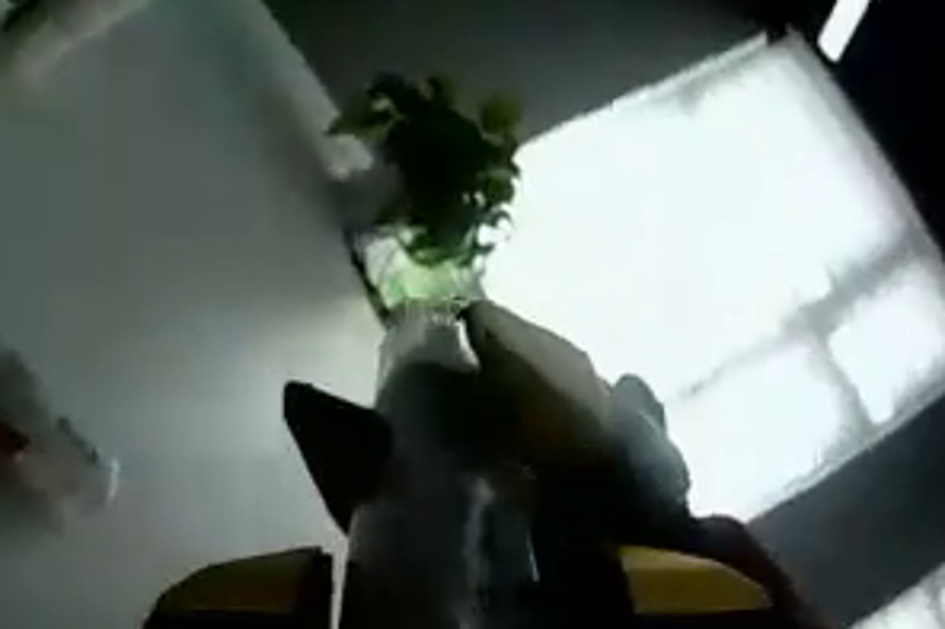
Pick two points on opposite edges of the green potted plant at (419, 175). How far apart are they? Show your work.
Actual span ≈ 33.6 cm
Endpoints: (402, 252), (442, 77)
Apparent span = √((442 - 402)² + (252 - 77)²) = 180 px
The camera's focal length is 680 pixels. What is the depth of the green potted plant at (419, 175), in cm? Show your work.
Depth = focal length × actual span / apparent span = 680 × 33.6 / 180 = 126.9 cm
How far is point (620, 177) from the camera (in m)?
2.71
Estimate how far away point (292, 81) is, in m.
1.33
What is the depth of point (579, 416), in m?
0.14
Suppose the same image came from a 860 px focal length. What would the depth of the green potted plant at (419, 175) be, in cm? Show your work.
Depth = focal length × actual span / apparent span = 860 × 33.6 / 180 = 160.5 cm
